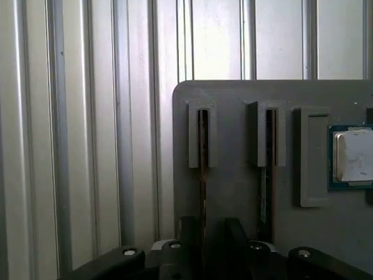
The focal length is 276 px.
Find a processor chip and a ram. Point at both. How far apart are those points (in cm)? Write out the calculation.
Processor chip: at (360, 154), depth ≈ 15.5 cm
Ram: at (203, 152), depth ≈ 14.4 cm
Gap across the image ≈ 9.0 cm
Depth gap = 15.5 - 14.4 = 1.1 cm
Distance = √(gap across the image² + depth gap²) = √(9.0² + 1.1²) = 9.1 cm
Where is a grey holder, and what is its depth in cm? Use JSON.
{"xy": [232, 96], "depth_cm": 16.3}
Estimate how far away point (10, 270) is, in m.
0.17
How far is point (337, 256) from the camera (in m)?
0.17
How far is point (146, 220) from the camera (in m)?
0.17
